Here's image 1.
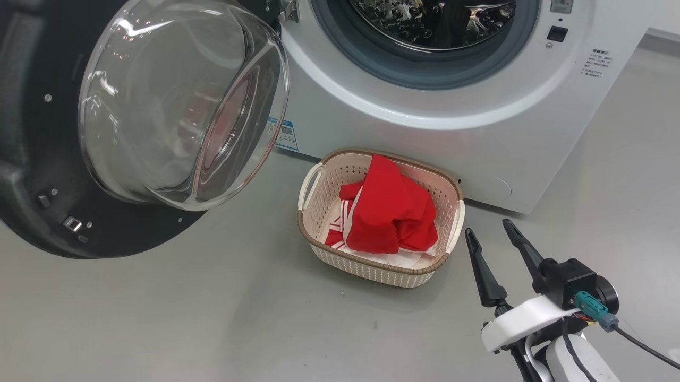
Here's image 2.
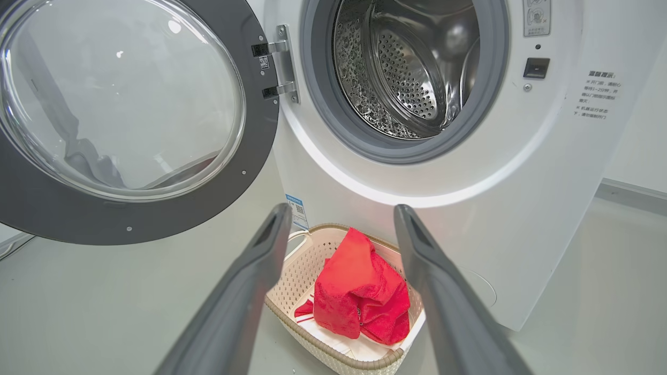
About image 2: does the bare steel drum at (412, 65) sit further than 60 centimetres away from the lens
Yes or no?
yes
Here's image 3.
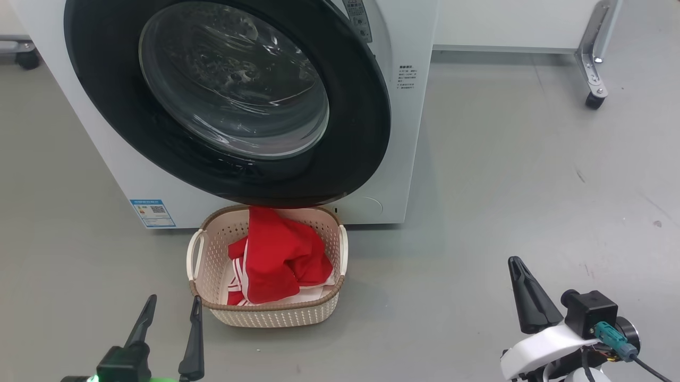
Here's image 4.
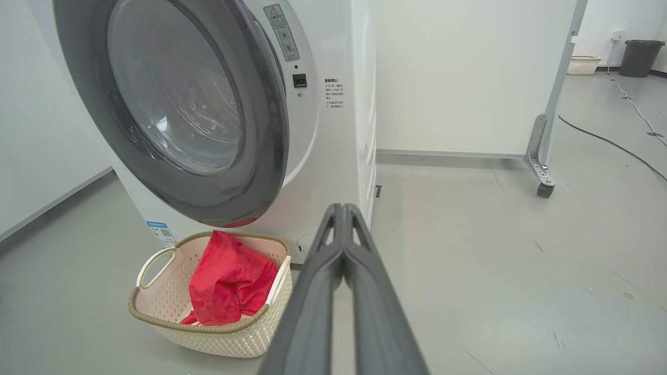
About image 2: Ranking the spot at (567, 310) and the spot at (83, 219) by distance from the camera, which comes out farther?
spot at (567, 310)
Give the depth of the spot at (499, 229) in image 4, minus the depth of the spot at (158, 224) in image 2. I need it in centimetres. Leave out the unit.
34.5
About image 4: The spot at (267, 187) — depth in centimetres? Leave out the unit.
39.6
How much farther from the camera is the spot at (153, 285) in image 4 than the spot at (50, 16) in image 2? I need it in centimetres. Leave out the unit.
23.8
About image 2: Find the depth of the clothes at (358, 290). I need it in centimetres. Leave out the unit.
41.3
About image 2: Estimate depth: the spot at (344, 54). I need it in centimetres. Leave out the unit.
68.1
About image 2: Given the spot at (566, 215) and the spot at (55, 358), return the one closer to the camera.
spot at (566, 215)
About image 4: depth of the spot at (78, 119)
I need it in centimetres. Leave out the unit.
104.1
